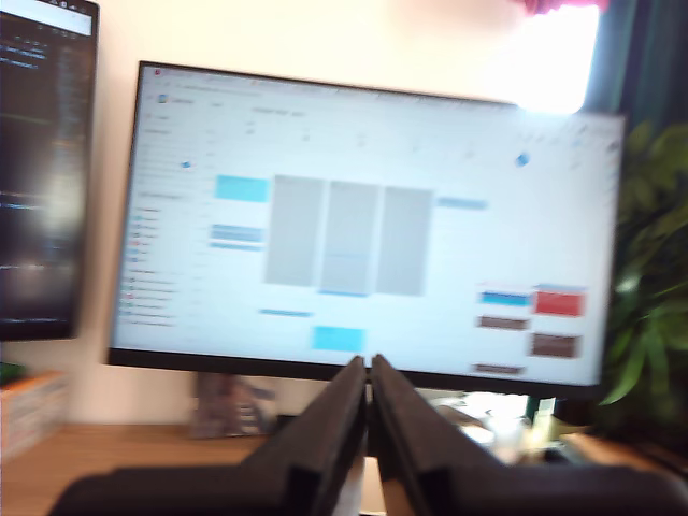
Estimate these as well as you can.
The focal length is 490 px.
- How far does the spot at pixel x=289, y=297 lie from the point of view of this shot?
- 53.1 centimetres.
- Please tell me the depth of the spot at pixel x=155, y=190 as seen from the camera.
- 51.7 centimetres.
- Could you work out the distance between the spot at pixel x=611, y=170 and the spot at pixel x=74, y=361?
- 68.9 centimetres.
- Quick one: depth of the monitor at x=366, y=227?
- 53.6 centimetres.
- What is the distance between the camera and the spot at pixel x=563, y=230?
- 55.4 centimetres.
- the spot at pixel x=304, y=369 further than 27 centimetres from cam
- Yes.
